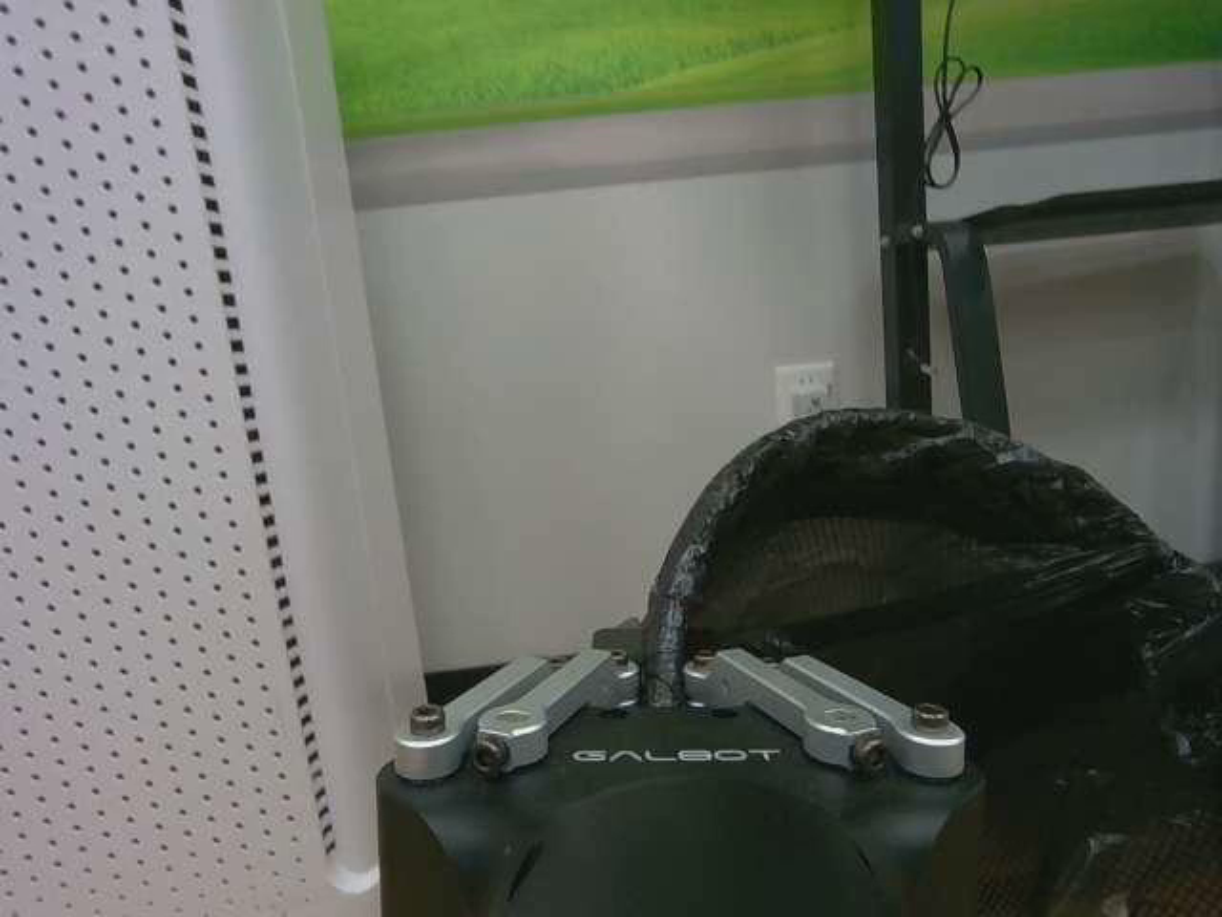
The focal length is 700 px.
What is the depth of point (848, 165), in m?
0.805
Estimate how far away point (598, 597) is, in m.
0.868
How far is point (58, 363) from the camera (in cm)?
35.6
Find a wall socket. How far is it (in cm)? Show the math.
Pixel: (808, 392)
Edges: (776, 395), (834, 388)
Size in the image = √((834 − 776)² + (395 − 388)²) = 58 px
Real size ≈ 7.2 cm
Distance = focal length × real size / size in the image = 700 × 7.2 / 58 = 86.9 cm
